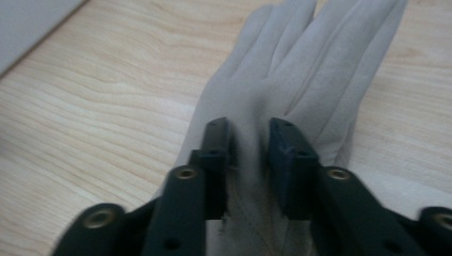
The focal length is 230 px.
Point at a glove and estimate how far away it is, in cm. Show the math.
Location: (294, 76)
Endpoints: (205, 89), (350, 143)
Size in the image = √((350 − 205)² + (143 − 89)²) = 155 px
True size ≈ 9.3 cm
Depth = focal length × true size / size in the image = 230 × 9.3 / 155 = 13.8 cm
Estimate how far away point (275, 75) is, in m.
0.142
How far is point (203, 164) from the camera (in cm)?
7.6
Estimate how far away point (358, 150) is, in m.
0.123
